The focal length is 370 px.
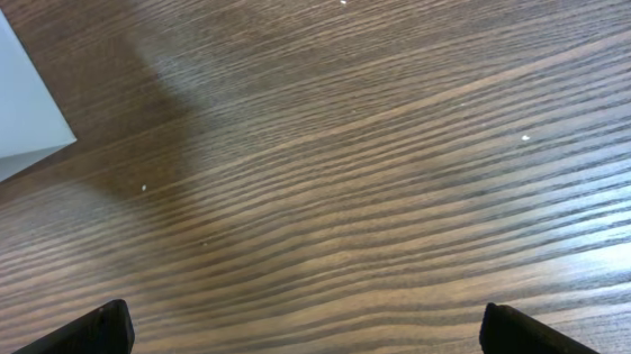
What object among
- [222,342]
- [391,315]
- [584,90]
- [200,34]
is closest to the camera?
[584,90]

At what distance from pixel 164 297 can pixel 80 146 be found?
114mm

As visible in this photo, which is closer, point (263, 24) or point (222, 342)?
point (263, 24)

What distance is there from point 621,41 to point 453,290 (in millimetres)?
150

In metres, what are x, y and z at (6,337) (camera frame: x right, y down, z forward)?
(-0.248, 0.129, 0.287)

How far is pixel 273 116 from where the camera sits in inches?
8.06

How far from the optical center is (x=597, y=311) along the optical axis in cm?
20.3

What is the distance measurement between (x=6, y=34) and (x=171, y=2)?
4.04 inches

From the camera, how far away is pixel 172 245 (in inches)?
9.37

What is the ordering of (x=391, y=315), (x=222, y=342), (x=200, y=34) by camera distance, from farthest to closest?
(x=222, y=342), (x=391, y=315), (x=200, y=34)

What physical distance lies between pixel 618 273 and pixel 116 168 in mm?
299

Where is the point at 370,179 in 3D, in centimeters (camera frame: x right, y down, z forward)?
(3.1, 0.1, 20.5)

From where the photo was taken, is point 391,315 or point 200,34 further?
point 391,315

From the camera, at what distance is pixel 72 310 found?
0.880 feet

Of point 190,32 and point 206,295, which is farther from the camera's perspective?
point 206,295

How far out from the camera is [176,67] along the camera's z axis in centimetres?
20.7

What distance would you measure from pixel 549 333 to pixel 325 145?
14.5 centimetres

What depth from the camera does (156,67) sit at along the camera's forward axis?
20.8 centimetres

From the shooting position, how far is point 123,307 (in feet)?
0.287

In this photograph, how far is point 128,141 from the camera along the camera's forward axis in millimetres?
223

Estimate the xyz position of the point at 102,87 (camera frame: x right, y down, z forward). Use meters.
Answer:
(-0.126, -0.053, 0.217)

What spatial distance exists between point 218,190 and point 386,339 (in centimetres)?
14.2

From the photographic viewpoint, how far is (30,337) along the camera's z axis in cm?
28.3
